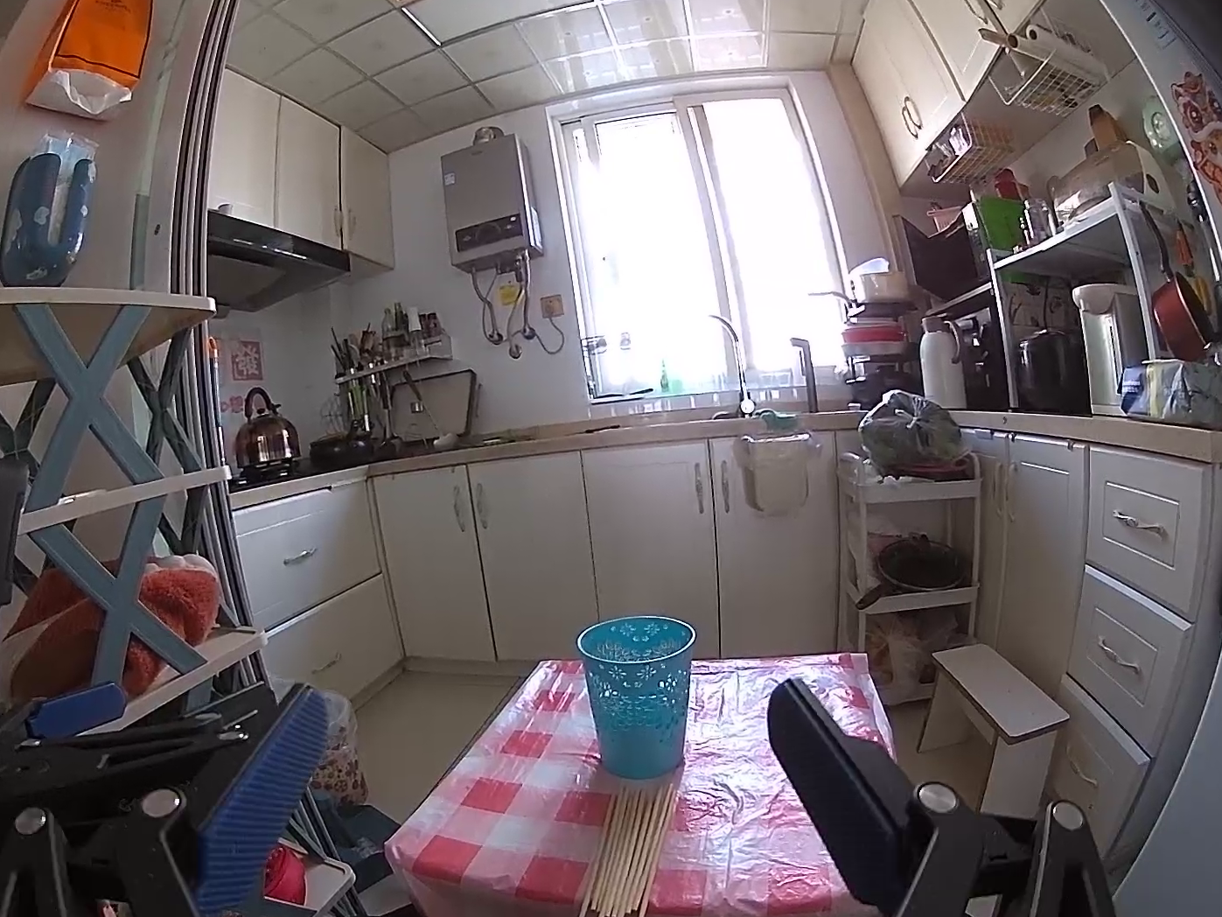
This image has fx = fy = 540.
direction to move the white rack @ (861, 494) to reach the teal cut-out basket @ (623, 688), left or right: left
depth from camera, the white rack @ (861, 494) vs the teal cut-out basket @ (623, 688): farther
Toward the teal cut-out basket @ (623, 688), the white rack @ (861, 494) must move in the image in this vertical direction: down.
